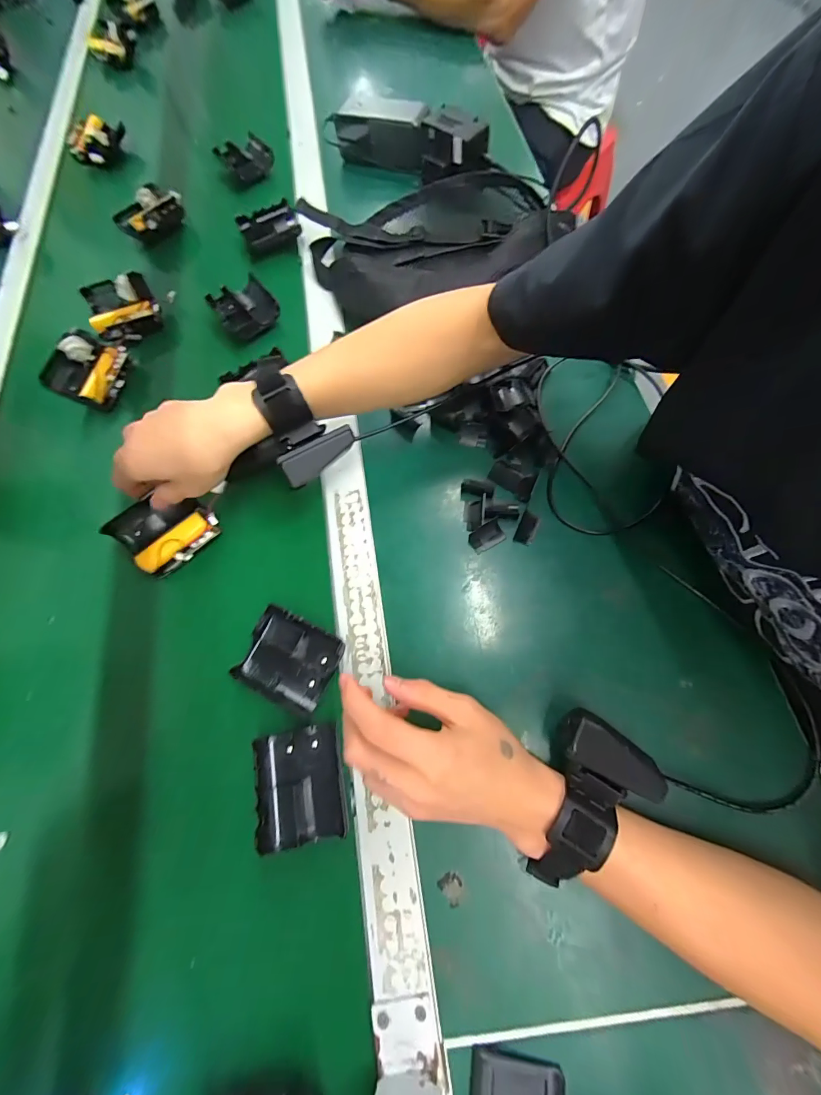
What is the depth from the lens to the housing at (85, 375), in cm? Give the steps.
Opposite edges: (49, 356), (125, 387)
Actual size across the line of sight ≈ 9.8 cm
Size in pixels = √((125 − 49)² + (387 − 356)²) = 82 px
Focal length ≈ 400 px
Distance from the camera = focal length × actual size ÷ size in pixels = 400 × 9.8 ÷ 82 = 47.8 cm
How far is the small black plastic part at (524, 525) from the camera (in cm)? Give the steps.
Opposite edges: (530, 511), (520, 544)
Actual size across the line of sight ≈ 3.2 cm
Size in pixels = √((530 − 520)² + (544 − 511)²) = 34 px
Distance from the camera = focal length × actual size ÷ size in pixels = 400 × 3.2 ÷ 34 = 37.6 cm
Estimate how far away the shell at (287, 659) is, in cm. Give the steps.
Opposite edges: (254, 629), (335, 675)
Actual size across the line of sight ≈ 8.0 cm
Size in pixels = √((335 − 254)² + (675 − 629)²) = 93 px
Distance from the camera = focal length × actual size ÷ size in pixels = 400 × 8.0 ÷ 93 = 34.4 cm
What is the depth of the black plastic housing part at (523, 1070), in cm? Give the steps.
Opposite edges: (470, 1075), (564, 1075)
Actual size across the line of sight ≈ 5.8 cm
Size in pixels = 564 − 470 = 94 px
Distance from the camera = focal length × actual size ÷ size in pixels = 400 × 5.8 ÷ 94 = 24.7 cm
